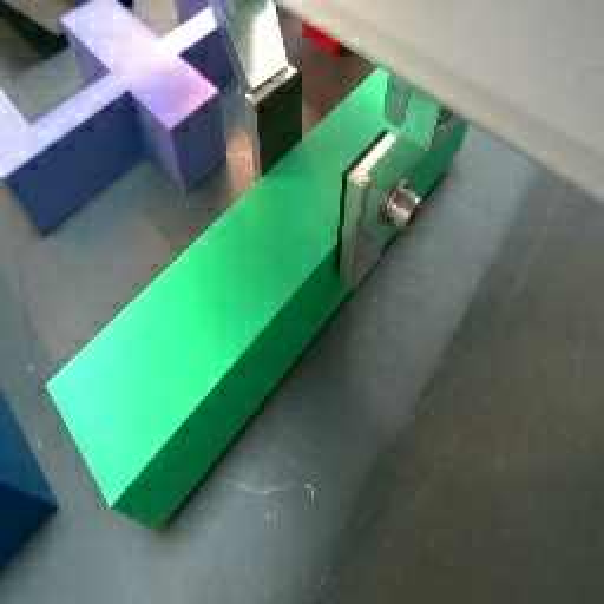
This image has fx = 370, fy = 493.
Along the camera's viewing axis, the spot at (119, 465) is eleven centimetres out.
The camera's distance to the spot at (461, 395) comes out to thirteen centimetres.
The estimated depth of the spot at (194, 281) from the camera is thirteen centimetres.
Of the spot at (491, 161) and the spot at (102, 352), nearest the camera position is the spot at (102, 352).
The range from the camera to the spot at (574, 454) is nine centimetres.
